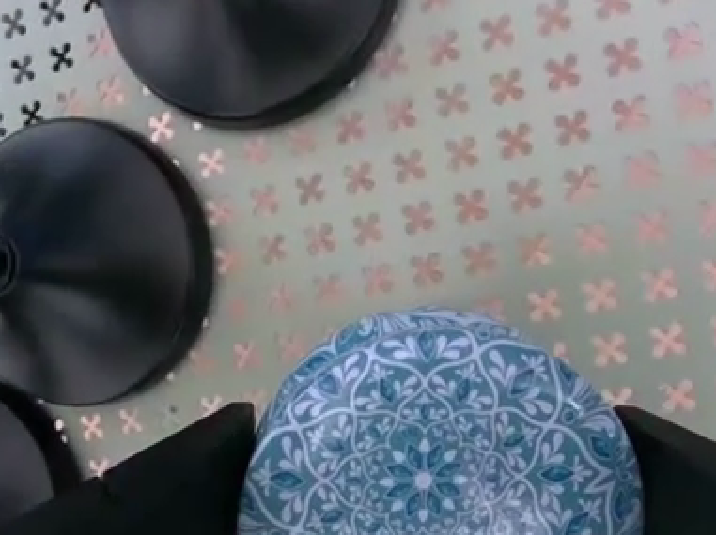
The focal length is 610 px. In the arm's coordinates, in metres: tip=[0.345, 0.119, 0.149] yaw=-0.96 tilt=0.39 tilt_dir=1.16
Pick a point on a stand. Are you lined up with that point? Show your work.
Stand: at (245, 49)
Spot straight below the gripper: (430, 431)
Gap right in the image ≈ -0.039 m
Gap up in the image ≈ 0.075 m
Image right, in the arm's axes = (cos(yaw), sin(yaw)) = (cos(-0.96), sin(-0.96)) = (0.574, -0.819)
Image up, in the arm's axes = (-sin(yaw), cos(yaw)) = (0.819, 0.574)
Move = gap right * image right + gap up * image up = -0.039 * (0.574, -0.819) + 0.075 * (0.819, 0.574) = (0.039, 0.075) m
Target = tip + move = (0.345, 0.119) + (0.039, 0.075) = (0.384, 0.194) m
Distance to move = sqrt(0.039^2 + 0.075^2) = 0.085 m
Lined up (within 0.02 m)? 0.085 >= 0.02, so no
